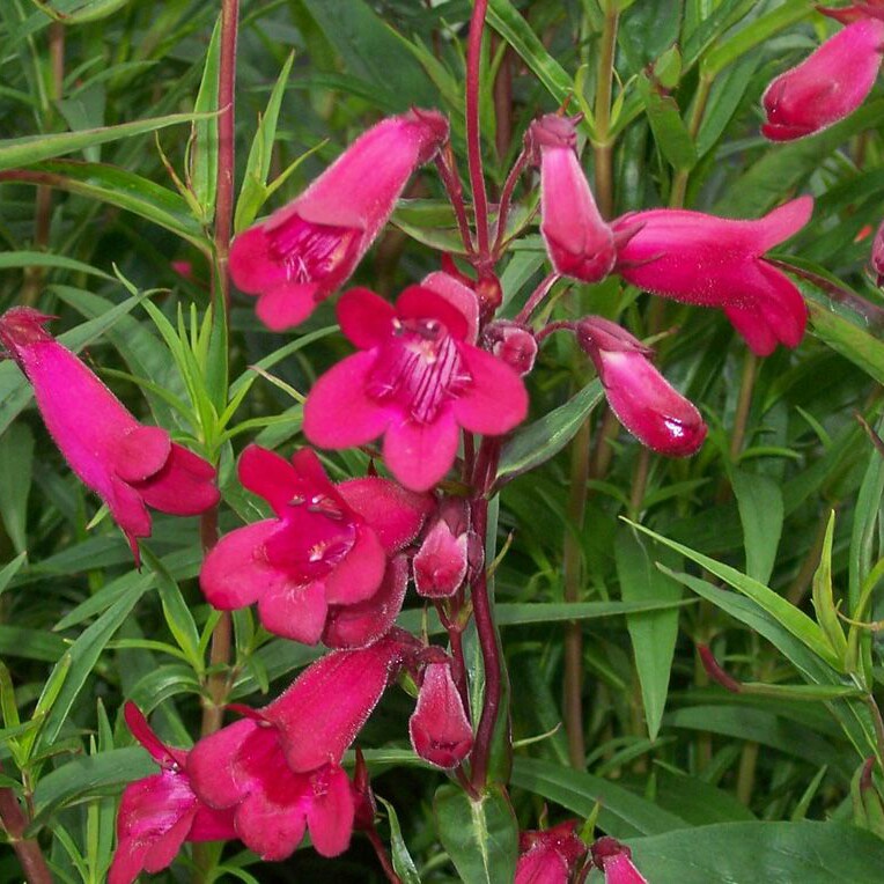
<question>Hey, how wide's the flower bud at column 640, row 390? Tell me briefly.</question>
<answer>Close to 1.0 centimetres.</answer>
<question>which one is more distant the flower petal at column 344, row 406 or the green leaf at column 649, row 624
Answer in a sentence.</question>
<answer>It would be the green leaf.</answer>
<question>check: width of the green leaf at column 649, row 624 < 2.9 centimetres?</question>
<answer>yes</answer>
